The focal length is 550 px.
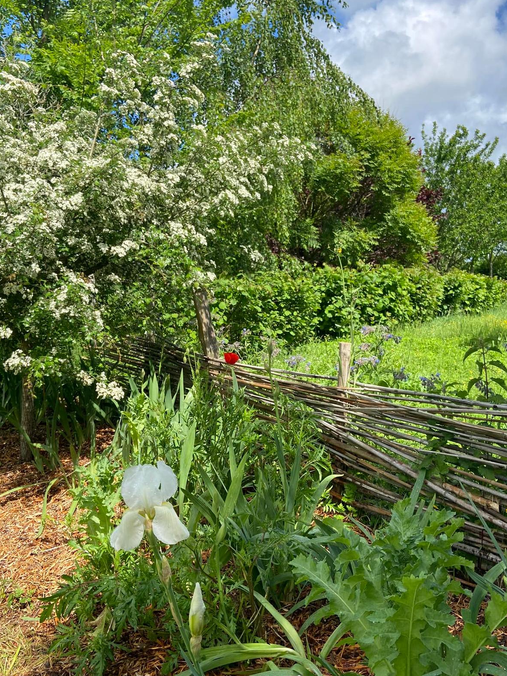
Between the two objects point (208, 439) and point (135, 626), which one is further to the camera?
point (208, 439)

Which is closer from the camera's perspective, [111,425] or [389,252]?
[111,425]

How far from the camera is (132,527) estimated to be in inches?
40.7

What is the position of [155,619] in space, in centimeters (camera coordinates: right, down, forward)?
(-34, 99, 193)

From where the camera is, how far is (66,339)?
3.14 meters

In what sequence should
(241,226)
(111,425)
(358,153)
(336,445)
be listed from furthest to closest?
(358,153)
(241,226)
(111,425)
(336,445)

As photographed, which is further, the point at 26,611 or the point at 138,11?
the point at 138,11

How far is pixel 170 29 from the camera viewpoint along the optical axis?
11164mm

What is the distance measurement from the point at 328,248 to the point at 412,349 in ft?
24.1

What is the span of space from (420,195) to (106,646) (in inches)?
770

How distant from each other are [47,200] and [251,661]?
2.82 m

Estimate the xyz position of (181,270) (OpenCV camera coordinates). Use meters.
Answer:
(-0.50, -0.47, 3.79)

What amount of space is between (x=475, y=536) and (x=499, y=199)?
70.1 ft

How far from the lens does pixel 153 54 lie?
24.9ft

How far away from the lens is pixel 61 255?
3.64m

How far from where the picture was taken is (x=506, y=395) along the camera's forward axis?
4023 mm

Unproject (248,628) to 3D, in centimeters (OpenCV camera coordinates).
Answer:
(-2, 91, 173)

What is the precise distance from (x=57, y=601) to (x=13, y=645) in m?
0.20

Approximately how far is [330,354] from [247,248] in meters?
2.05

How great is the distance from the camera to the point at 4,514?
10.4 feet

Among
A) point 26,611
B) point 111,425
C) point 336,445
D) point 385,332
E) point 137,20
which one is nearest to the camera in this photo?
point 26,611

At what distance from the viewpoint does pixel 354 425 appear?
264 centimetres

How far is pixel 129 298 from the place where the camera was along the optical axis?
11.8 feet
